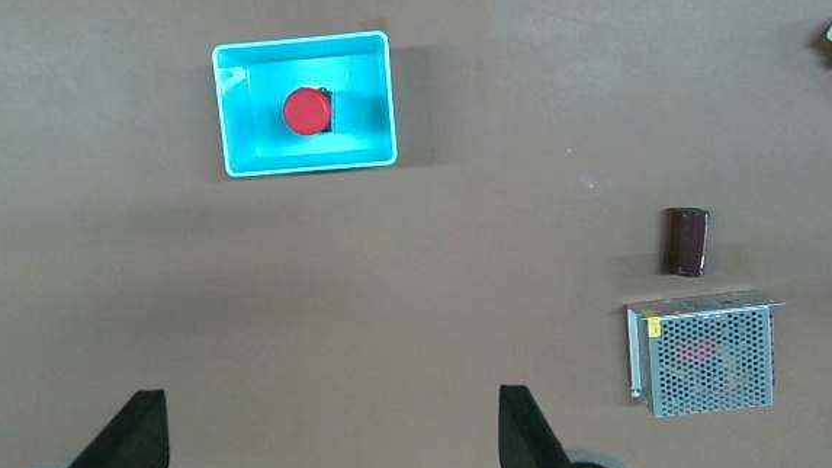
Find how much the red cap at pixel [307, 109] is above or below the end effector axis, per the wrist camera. Up 99 mm
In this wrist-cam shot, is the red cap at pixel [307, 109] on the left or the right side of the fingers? Left
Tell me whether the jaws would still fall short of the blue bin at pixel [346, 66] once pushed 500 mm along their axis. No
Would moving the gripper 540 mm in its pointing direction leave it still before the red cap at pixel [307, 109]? No
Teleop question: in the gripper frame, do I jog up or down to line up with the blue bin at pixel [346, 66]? Up
